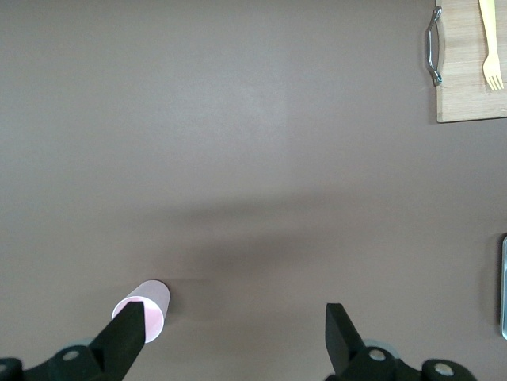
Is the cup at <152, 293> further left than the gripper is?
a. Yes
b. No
a
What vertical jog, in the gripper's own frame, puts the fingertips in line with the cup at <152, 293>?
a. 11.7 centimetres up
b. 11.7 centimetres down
b
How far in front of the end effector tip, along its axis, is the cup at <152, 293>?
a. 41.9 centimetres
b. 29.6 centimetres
b
